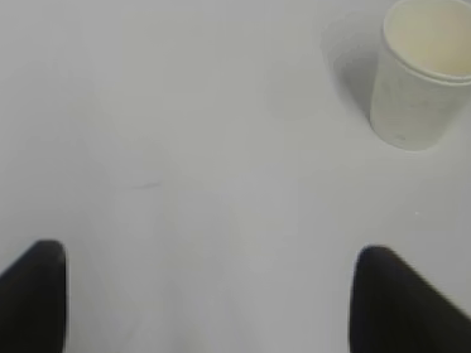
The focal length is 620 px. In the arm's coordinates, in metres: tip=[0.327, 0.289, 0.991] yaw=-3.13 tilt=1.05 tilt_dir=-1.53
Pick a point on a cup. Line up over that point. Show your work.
Cup: at (429, 75)
Going straight down, the gripper lands: below the picture
Offset right in the picture ≈ 0.117 m
Offset up in the picture ≈ 0.187 m
Picture right, in the arm's axes = (cos(yaw), sin(yaw)) = (cos(-3.13), sin(-3.13)) = (-1.000, -0.012)
Picture up, in the arm's axes = (-sin(yaw), cos(yaw)) = (0.012, -1.000)
Move = offset right * picture right + offset up * picture up = 0.117 * (-1.000, -0.012) + 0.187 * (0.012, -1.000) = (-0.115, -0.188) m
Target = tip + move = (0.327, 0.289) + (-0.115, -0.188) = (0.212, 0.101) m
Distance to move = sqrt((-0.115)^2 + (-0.188)^2) = 0.220 m
Lined up before the move (within 0.02 m)? 0.220 >= 0.02, so no
